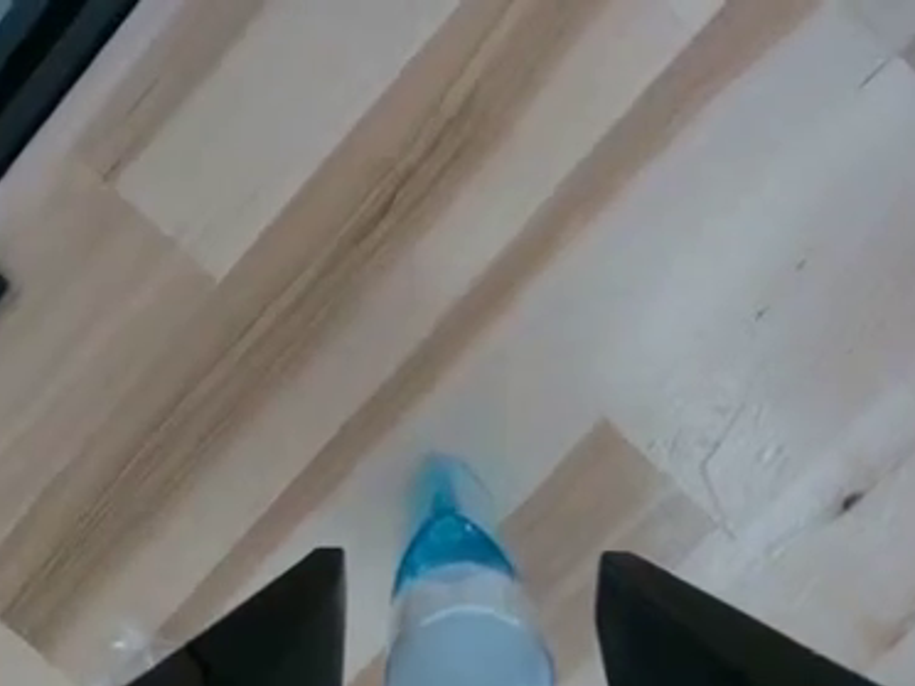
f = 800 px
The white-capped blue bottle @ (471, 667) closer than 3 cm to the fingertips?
Yes

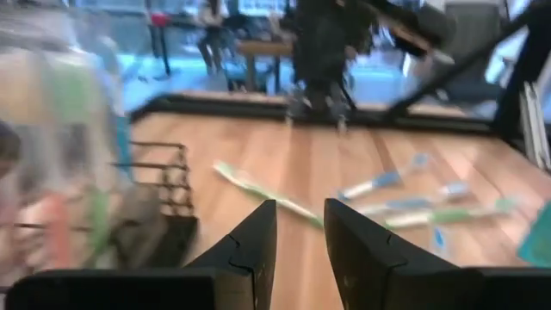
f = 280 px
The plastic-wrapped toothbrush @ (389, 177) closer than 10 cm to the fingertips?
No

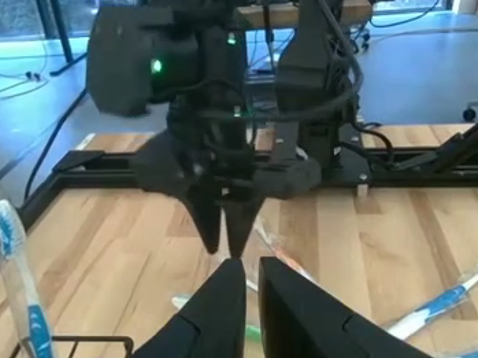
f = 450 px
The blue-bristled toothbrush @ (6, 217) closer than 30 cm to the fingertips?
Yes

